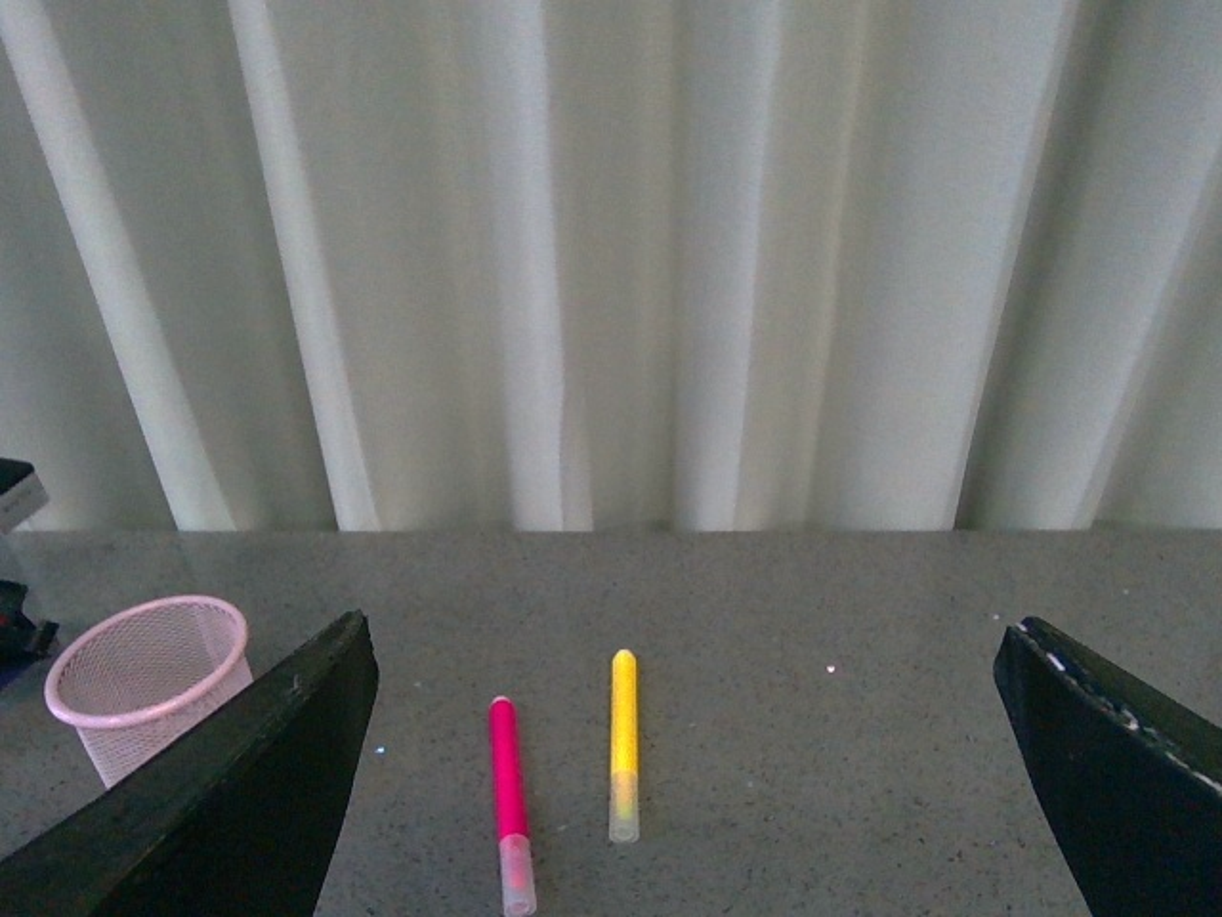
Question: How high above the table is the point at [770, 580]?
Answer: 0.00 m.

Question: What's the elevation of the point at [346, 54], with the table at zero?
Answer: 0.36 m.

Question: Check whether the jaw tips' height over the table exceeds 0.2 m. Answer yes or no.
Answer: Yes.

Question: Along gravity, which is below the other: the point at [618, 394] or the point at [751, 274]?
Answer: The point at [618, 394].

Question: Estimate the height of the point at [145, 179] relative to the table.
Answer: 0.29 m.

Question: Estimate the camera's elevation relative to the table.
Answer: 0.36 m.

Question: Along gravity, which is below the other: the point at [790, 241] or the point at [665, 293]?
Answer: The point at [665, 293].

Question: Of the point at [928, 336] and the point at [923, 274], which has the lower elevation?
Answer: The point at [928, 336].

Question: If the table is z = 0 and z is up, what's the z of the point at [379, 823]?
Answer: 0.00 m.

